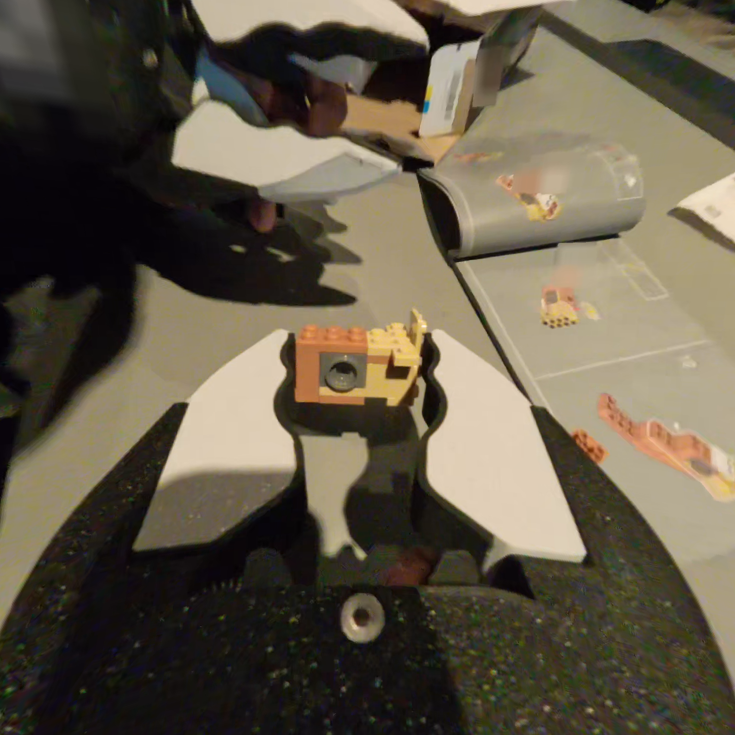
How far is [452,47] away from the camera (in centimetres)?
27.6

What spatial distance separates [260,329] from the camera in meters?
0.213

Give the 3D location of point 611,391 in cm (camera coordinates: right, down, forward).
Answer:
(12.7, 1.2, 19.7)

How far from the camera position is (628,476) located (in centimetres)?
17.3

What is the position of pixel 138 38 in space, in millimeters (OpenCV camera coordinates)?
(-89, -128, 141)

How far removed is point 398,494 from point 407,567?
2.9cm

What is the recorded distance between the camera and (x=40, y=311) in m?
0.226

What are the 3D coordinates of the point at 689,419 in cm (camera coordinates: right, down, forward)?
(16.2, 2.6, 19.1)

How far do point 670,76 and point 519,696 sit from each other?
2.104 ft

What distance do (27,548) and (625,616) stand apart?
200 mm

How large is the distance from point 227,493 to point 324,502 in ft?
0.332

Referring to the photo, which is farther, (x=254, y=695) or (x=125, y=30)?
(x=125, y=30)

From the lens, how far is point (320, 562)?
0.498 feet

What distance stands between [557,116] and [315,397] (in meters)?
0.408

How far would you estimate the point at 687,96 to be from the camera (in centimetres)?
40.8

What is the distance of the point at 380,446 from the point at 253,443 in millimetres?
106

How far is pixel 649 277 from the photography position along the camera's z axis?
0.802 ft

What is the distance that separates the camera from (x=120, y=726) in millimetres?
41

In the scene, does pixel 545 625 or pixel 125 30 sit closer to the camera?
pixel 545 625

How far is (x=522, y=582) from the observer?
2.37 inches
